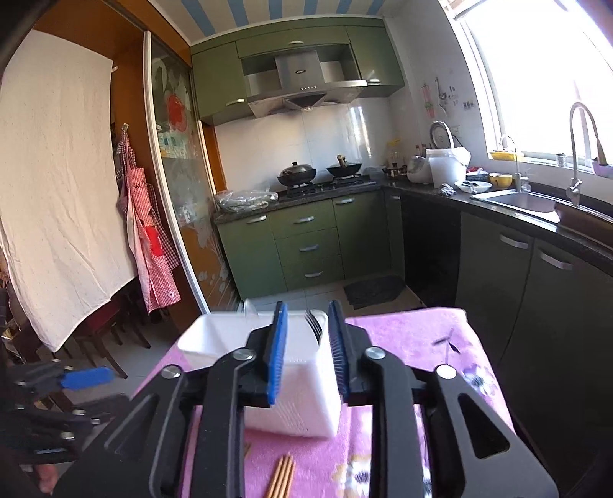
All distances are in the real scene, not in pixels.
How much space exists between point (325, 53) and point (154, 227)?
2001mm

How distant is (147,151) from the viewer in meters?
0.976

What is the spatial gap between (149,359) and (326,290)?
5.181 ft

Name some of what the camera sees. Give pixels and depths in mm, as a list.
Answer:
- white plastic utensil holder [302, 402]: 181 mm

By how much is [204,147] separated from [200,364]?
6.331 feet

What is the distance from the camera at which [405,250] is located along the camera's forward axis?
153.6 centimetres

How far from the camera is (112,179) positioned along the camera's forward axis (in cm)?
95.0

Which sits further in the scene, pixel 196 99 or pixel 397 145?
pixel 397 145

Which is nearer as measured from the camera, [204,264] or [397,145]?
[204,264]

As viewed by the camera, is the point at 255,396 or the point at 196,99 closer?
the point at 255,396

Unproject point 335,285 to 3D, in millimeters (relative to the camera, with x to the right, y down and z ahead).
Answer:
(256, 270, 1945)

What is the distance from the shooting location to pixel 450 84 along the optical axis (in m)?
1.098

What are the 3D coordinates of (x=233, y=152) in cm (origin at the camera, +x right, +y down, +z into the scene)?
(-67.3, -94.6, 201.3)

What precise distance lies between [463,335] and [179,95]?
6.474 ft

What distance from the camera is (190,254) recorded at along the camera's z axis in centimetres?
125.9

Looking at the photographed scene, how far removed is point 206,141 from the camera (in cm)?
173.7

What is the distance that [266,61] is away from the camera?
1558 mm

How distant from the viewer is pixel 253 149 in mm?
2015
